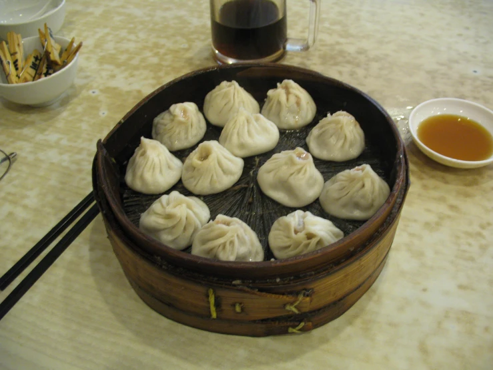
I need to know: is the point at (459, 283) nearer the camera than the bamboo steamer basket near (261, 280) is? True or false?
false
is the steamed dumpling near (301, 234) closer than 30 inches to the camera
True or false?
true
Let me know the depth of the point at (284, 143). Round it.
Depth: 21 inches.
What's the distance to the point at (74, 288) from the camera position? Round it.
19 inches.
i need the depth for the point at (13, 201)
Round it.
I'd estimate 22 inches.
